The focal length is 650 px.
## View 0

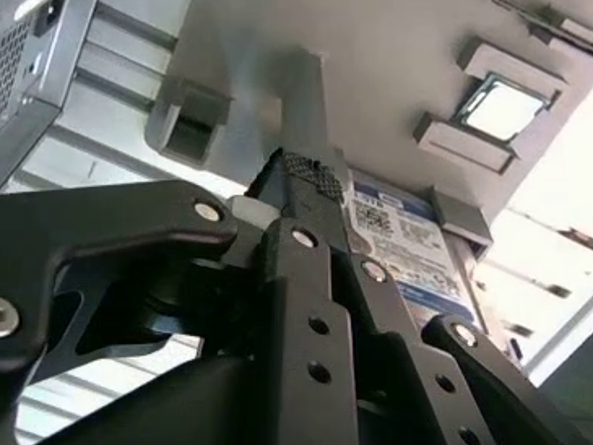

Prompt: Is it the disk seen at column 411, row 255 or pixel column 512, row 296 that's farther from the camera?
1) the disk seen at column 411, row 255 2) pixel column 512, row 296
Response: 2) pixel column 512, row 296

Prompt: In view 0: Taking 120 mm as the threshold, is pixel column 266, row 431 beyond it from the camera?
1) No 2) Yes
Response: 1) No

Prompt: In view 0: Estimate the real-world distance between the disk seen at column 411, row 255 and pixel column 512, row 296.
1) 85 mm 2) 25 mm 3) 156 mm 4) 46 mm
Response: 3) 156 mm

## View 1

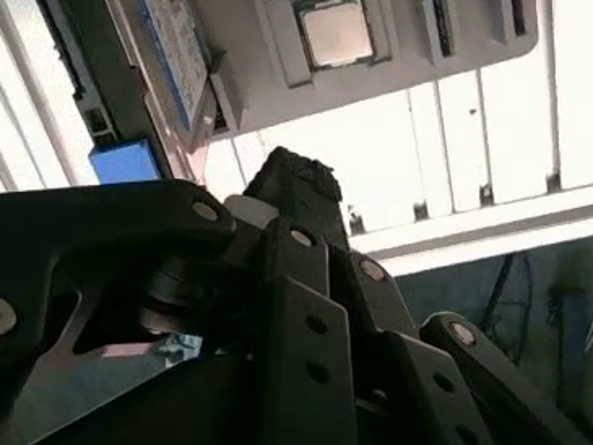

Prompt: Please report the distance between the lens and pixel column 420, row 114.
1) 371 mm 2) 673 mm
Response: 1) 371 mm

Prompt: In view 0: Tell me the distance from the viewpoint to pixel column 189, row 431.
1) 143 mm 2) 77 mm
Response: 2) 77 mm

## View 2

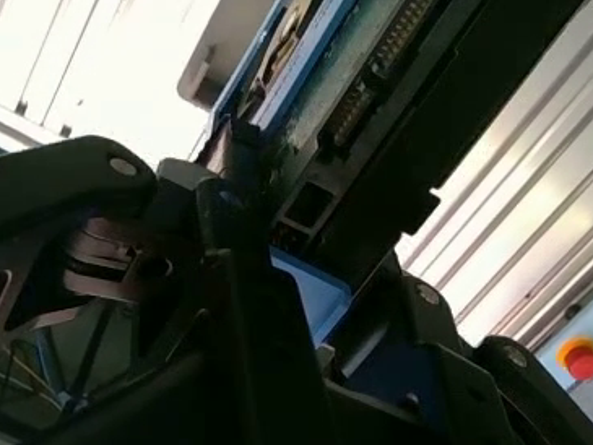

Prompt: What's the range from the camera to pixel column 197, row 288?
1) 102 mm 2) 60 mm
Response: 1) 102 mm

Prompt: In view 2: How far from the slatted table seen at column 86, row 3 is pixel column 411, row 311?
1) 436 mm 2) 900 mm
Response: 1) 436 mm

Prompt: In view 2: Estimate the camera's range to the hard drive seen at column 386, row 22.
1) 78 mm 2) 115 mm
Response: 2) 115 mm

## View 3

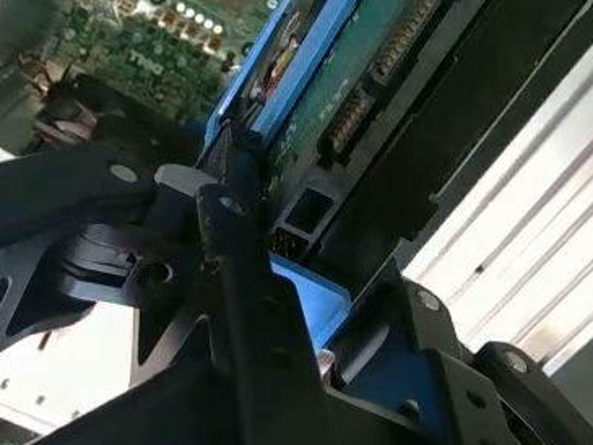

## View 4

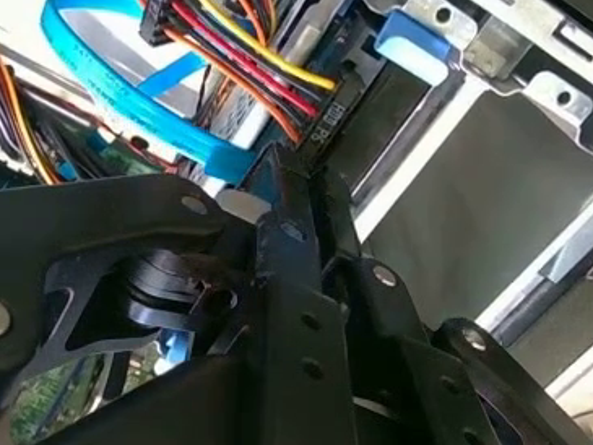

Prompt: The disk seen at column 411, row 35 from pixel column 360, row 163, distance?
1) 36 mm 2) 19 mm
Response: 1) 36 mm

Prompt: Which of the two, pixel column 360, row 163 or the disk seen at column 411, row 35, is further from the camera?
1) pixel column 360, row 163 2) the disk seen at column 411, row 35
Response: 1) pixel column 360, row 163

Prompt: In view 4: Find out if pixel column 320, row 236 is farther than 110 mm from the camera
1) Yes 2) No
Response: 1) Yes

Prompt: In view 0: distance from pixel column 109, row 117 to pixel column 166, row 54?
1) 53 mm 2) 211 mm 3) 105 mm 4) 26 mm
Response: 1) 53 mm

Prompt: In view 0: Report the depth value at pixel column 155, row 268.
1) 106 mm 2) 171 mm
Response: 1) 106 mm

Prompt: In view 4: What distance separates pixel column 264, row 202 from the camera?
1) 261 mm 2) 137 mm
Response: 2) 137 mm

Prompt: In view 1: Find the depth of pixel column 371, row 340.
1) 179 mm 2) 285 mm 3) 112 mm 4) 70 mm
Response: 3) 112 mm

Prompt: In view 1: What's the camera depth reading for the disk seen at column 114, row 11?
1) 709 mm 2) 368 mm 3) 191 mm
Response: 3) 191 mm

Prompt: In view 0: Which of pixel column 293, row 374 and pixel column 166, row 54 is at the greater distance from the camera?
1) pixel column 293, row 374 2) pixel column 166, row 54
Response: 2) pixel column 166, row 54

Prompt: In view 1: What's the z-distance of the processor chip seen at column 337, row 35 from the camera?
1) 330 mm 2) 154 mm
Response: 1) 330 mm

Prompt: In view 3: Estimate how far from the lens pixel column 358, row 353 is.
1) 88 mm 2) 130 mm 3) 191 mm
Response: 2) 130 mm

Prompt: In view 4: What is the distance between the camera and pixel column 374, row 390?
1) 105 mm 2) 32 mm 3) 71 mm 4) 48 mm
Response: 1) 105 mm

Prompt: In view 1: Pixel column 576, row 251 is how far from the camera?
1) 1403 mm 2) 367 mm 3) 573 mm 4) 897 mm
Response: 1) 1403 mm

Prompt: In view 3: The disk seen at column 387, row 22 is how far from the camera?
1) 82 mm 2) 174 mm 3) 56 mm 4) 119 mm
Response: 4) 119 mm

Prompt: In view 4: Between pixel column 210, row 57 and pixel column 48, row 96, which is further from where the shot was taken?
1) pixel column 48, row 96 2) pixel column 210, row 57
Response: 1) pixel column 48, row 96

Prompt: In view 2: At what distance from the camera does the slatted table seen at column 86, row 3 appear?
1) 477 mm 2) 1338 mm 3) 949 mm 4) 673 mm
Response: 1) 477 mm

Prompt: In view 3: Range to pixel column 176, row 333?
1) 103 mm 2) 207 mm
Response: 1) 103 mm

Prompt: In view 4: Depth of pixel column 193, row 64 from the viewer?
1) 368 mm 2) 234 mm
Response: 2) 234 mm

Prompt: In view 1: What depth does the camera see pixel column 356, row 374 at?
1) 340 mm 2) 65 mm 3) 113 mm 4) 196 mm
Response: 3) 113 mm

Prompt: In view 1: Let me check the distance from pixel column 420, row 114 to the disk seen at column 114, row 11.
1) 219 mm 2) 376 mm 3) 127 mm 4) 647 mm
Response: 1) 219 mm

